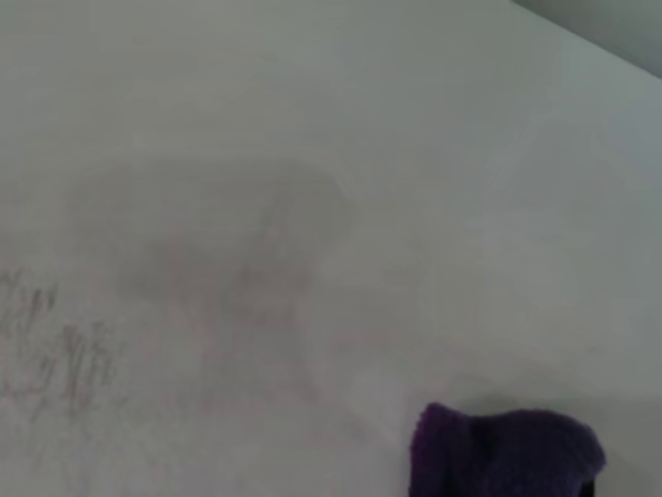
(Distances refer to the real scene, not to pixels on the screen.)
* **range point 607,237 to point 37,165:** 231 millimetres
* **farther object (point 607,237 | point 114,351):** point 607,237
* **distance from camera to point 212,193:** 246 millimetres
* **point 500,165 distance from viewpoint:** 274 millimetres
